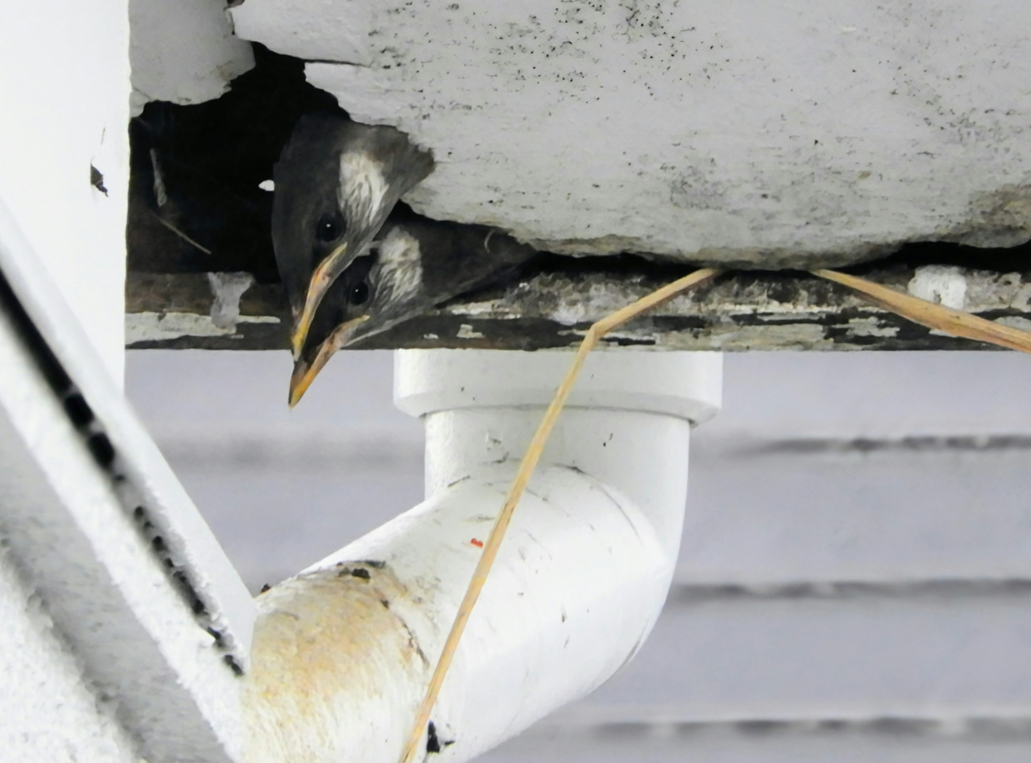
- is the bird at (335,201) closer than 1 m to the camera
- Yes
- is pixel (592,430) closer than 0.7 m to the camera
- Yes
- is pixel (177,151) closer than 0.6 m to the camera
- Yes
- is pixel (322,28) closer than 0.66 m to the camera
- Yes
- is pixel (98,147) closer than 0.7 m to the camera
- Yes
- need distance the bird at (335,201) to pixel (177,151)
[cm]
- 5.8 cm
